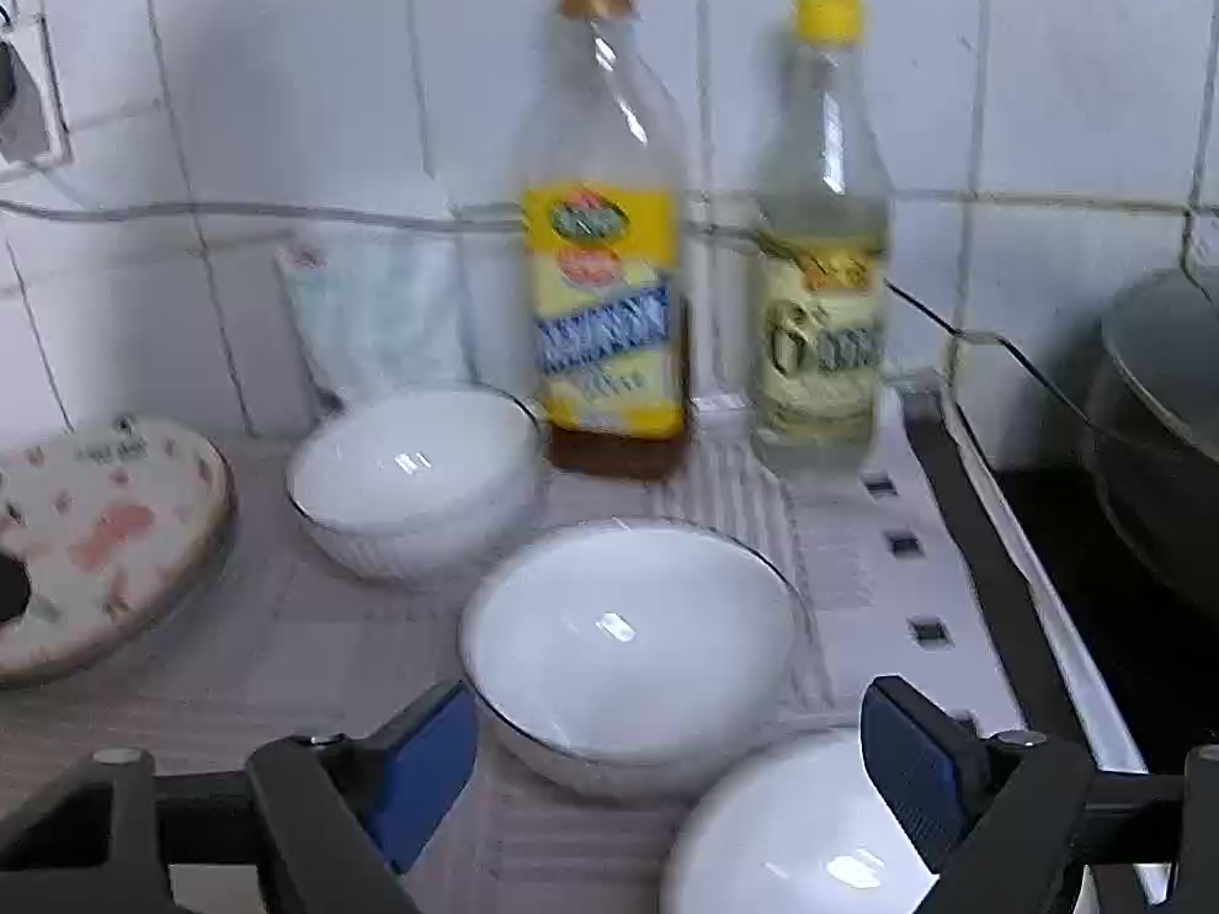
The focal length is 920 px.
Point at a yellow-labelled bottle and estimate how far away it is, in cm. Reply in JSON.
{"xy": [601, 141], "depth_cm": 40.7}
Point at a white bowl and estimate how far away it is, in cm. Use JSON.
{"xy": [628, 658], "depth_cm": 36.2}
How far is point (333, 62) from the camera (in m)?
0.434
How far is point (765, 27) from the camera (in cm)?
43.4
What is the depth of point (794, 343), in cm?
44.4
